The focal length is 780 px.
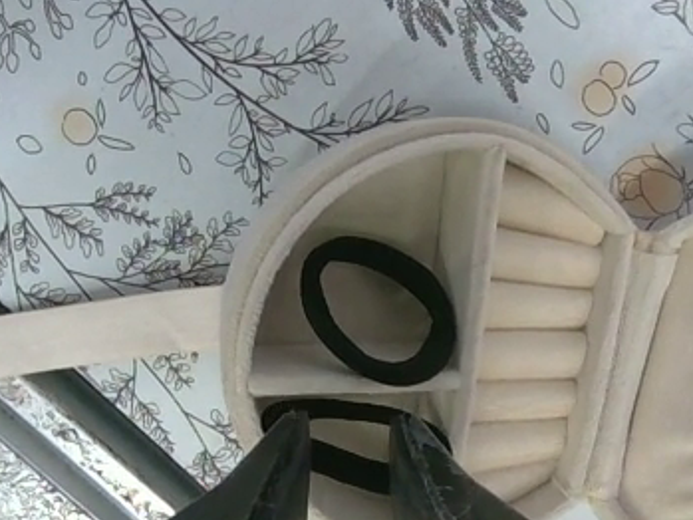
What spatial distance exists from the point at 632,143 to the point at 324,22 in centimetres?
8.2

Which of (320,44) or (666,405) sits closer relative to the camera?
(666,405)

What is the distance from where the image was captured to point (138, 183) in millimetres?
202

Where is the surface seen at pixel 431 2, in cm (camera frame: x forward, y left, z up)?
(19.5, -2.1, 6.2)

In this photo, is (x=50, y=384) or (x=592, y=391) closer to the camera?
(x=592, y=391)

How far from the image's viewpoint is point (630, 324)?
0.577 feet

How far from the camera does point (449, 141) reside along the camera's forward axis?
0.528ft

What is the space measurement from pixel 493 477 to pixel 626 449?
0.033 meters

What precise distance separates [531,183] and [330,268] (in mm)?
48

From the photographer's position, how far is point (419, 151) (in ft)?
0.528

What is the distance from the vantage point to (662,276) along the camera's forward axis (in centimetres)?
17.3

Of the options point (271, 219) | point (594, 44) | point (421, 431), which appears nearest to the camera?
point (421, 431)

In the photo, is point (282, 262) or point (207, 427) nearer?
point (282, 262)

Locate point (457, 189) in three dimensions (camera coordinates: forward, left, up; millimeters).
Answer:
(171, -24, 15)

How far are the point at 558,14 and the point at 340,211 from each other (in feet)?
0.247

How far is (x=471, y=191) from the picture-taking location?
0.545 ft

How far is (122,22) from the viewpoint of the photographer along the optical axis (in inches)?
7.75

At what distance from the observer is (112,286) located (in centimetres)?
20.6

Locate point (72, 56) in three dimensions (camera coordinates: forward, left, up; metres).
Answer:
(0.198, 0.068, 0.050)

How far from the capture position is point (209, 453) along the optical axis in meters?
0.211

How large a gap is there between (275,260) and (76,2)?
90mm

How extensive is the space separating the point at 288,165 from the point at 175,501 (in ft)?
0.322

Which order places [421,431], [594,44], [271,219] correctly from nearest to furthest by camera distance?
[421,431] → [271,219] → [594,44]
